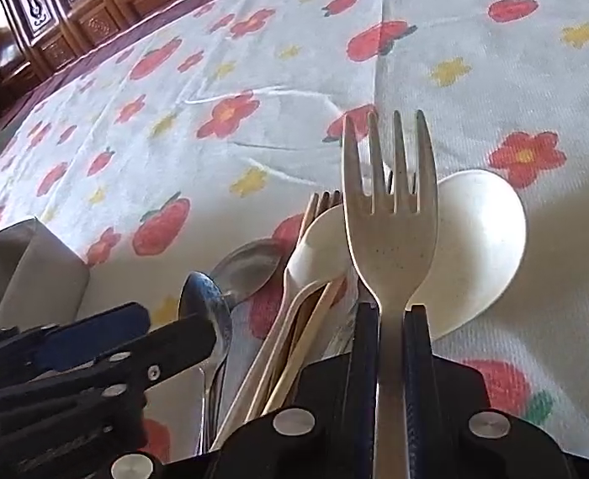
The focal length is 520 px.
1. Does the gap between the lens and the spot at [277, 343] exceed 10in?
no
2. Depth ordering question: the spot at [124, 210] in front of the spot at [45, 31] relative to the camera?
yes
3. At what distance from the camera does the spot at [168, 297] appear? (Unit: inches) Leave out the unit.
11.2
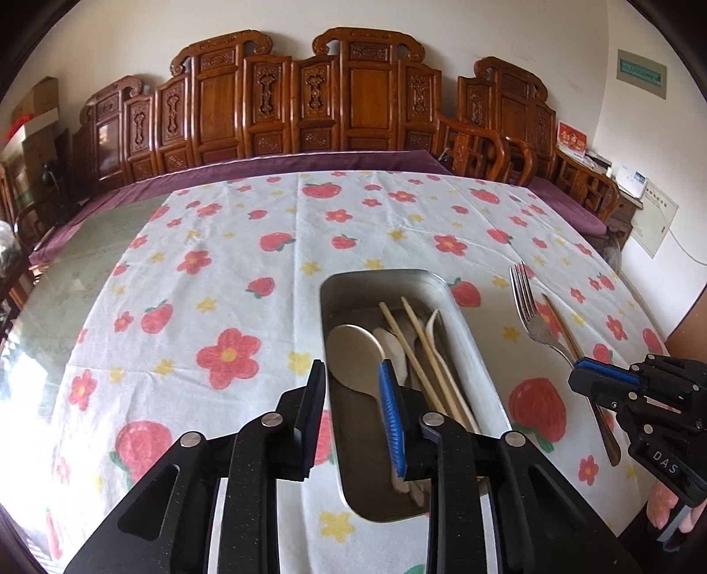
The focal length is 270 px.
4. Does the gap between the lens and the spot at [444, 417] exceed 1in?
yes
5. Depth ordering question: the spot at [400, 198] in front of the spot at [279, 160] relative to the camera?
yes
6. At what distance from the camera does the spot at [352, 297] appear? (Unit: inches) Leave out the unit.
10.7
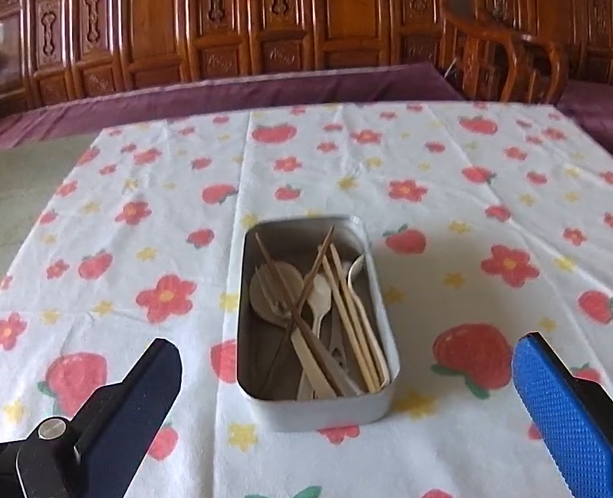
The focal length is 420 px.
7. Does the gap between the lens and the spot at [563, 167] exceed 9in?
yes
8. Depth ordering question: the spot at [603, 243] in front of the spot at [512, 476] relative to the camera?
no
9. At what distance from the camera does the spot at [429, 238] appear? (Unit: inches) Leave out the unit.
18.6
